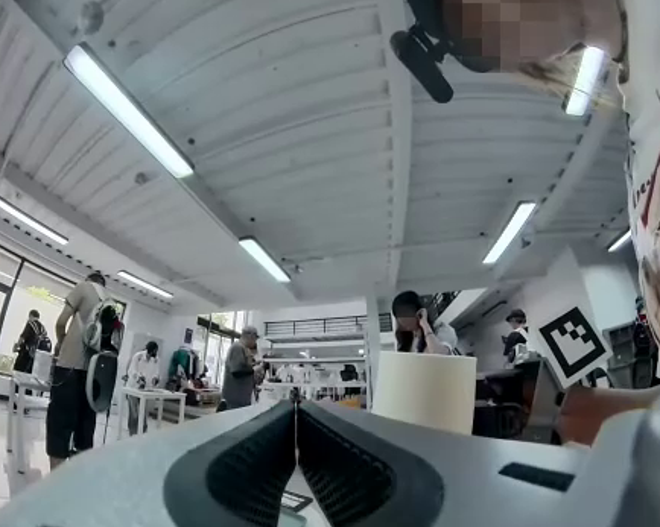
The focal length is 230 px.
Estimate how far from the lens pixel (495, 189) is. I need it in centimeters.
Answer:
244.7 cm
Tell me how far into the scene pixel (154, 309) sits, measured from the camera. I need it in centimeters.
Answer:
460.0 cm
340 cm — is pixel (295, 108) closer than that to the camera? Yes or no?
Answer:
Yes
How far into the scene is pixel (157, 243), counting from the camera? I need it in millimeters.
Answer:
2946 mm
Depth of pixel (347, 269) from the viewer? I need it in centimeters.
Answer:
406.0 cm
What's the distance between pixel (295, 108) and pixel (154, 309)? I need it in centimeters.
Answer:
553.8 cm
